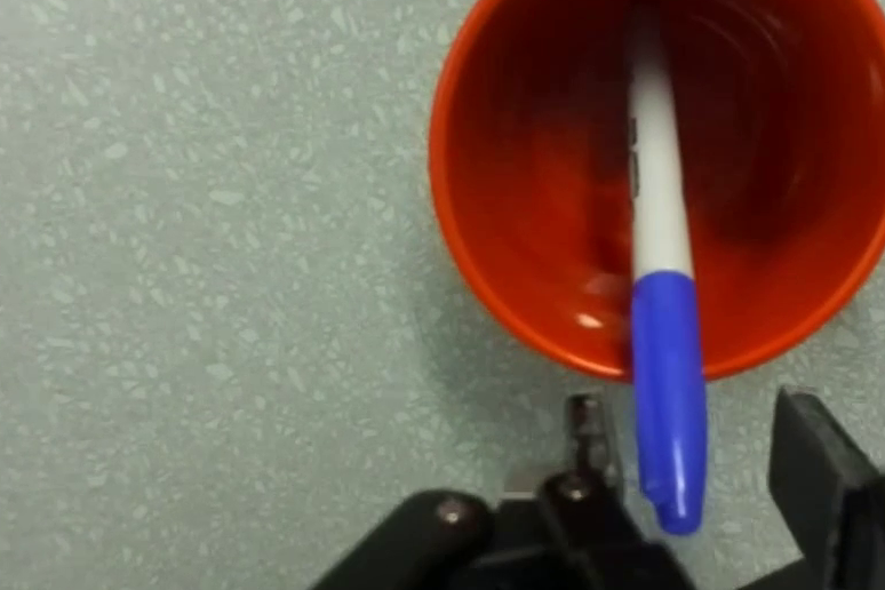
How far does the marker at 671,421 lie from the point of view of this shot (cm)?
~15.2 centimetres
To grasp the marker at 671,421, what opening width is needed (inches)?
~0.5 inches
